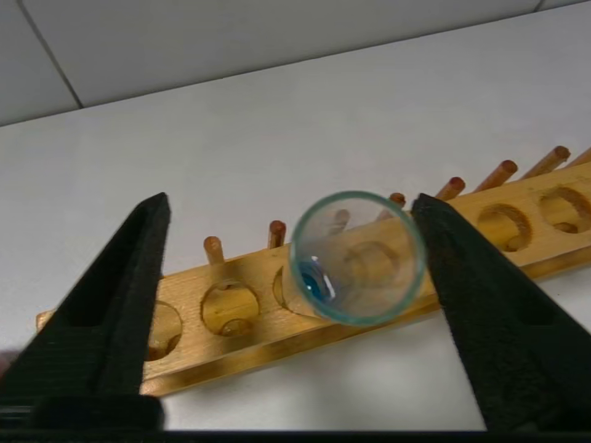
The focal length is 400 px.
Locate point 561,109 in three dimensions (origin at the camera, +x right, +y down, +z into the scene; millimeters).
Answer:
(210, -89, 333)

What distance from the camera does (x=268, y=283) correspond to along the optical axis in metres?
0.157

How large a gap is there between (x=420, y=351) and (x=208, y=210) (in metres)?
0.160

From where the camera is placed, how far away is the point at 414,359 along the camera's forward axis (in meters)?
0.241

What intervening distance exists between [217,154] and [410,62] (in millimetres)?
186

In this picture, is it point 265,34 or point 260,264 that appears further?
point 265,34

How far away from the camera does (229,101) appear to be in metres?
0.312

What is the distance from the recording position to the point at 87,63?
0.271 metres

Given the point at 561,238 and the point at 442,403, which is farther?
the point at 442,403

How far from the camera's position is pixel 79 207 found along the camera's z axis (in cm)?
26.2

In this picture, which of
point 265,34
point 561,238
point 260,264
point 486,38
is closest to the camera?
point 260,264

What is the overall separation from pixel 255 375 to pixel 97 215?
0.150 meters

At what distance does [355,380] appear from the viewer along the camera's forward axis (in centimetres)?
23.3

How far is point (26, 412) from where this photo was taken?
0.057 meters

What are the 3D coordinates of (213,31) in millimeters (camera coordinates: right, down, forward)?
(-60, -140, 285)

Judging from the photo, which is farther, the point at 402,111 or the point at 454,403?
the point at 402,111

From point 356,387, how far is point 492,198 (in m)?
0.126

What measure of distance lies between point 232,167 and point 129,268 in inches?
8.11

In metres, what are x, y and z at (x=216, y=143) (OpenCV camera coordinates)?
(-0.060, -0.059, 0.293)

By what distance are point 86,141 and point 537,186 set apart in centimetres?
28.8

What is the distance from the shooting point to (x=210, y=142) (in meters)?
0.293

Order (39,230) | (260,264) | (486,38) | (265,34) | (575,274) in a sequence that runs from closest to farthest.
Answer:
(260,264), (39,230), (575,274), (265,34), (486,38)

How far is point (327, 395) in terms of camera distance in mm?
227
